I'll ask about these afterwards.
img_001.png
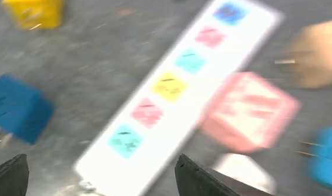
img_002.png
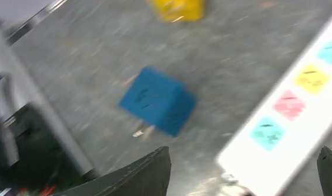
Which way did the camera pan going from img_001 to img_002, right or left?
Left
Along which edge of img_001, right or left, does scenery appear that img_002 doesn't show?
Right
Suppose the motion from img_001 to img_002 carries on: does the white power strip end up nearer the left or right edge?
Right
